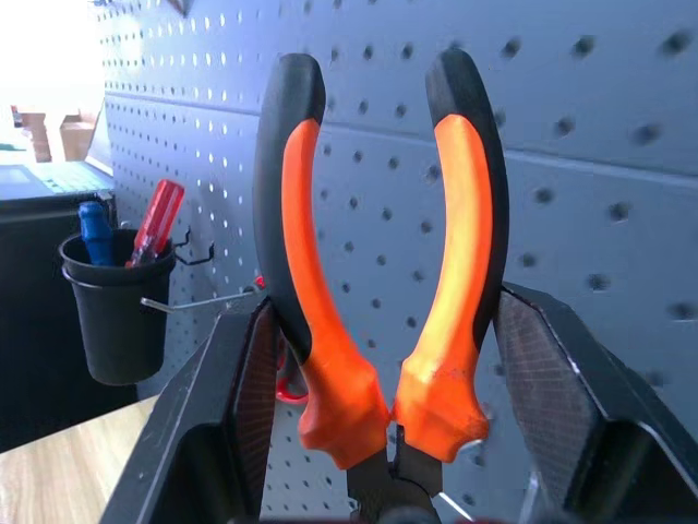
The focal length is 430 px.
Q1. Tell me the distance between the camera and the pliers at (316, 273). (Unit: centimetres) Digits only.
A1. 8.8

Q2. What's the camera's distance to the spot at (99, 283) (centimetres)? Digits only.
A2. 32.3

Q3. Are the camera and the spot at (216, 182) separated by more than 60 centimeters?
A3. no

Q4. what depth is the spot at (453, 234) at
(Unit: centimetres) Digits only.
A4. 9.2

Q5. Figure out whether the spot at (566, 444) or the spot at (88, 457) is nearer the camera.
A5. spot at (566, 444)

